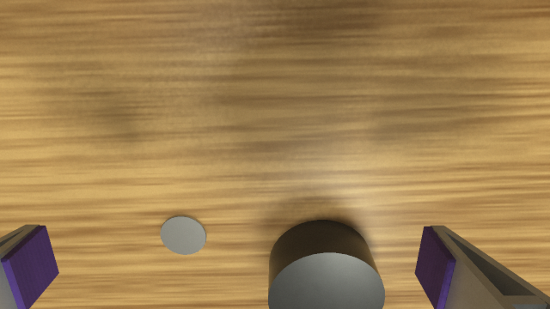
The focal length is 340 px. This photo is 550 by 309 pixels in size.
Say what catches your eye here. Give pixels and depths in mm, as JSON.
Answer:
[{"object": "coin", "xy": [183, 234], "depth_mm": 179}, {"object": "cylinder", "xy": [323, 269], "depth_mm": 157}]

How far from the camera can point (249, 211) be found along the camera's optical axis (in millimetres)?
176

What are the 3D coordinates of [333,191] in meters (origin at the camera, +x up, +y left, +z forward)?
(-0.019, -0.030, 0.172)

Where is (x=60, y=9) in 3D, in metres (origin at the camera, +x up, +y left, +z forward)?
(0.060, 0.088, 0.141)

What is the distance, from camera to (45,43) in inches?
5.73

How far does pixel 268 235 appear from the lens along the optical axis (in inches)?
7.15

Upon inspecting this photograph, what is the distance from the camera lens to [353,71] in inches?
5.89

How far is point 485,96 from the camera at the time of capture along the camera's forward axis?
15.3cm

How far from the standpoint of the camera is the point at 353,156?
0.540 ft

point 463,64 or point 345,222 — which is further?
point 345,222

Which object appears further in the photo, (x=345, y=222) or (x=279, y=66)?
(x=345, y=222)

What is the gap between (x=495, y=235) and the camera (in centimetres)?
18.1

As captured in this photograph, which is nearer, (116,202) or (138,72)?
(138,72)

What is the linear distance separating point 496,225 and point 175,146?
0.168 meters

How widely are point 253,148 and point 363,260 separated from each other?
0.237ft

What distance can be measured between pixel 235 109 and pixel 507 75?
0.121m

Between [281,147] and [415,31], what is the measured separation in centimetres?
7.6

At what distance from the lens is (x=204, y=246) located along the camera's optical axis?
0.605ft
